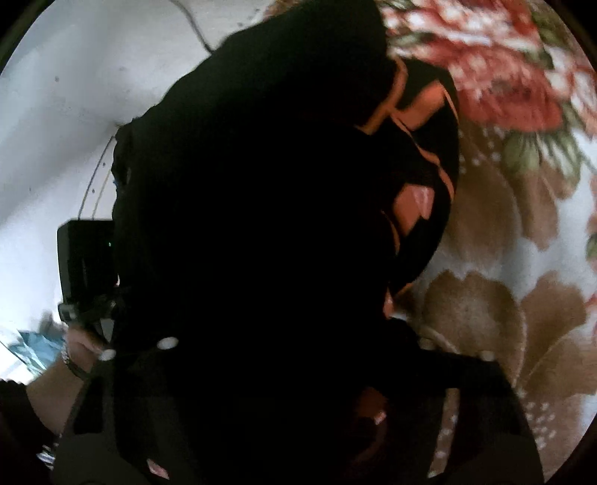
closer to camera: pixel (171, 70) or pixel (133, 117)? pixel (171, 70)
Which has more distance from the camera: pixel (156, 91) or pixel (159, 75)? pixel (156, 91)
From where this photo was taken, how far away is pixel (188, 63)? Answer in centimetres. 51.0
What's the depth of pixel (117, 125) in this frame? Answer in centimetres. 82.7
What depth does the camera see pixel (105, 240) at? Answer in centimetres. 18.8
